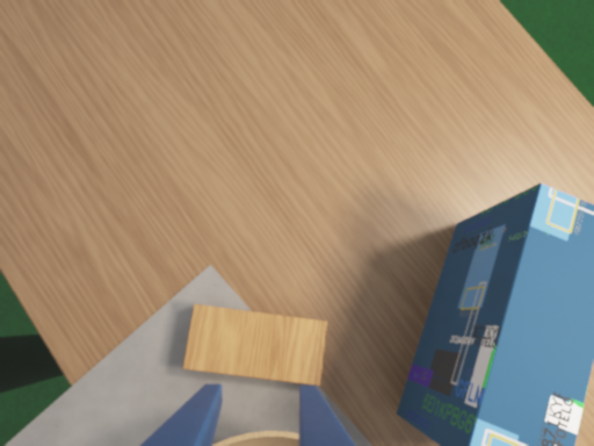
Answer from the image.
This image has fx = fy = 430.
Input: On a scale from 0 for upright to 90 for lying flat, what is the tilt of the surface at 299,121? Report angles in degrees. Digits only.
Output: 90
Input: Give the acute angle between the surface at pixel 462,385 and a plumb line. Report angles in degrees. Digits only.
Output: 0
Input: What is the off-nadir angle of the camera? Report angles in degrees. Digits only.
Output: 13
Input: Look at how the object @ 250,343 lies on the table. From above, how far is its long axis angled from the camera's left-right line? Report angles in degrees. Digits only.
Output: 7
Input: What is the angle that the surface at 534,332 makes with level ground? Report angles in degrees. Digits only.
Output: 0
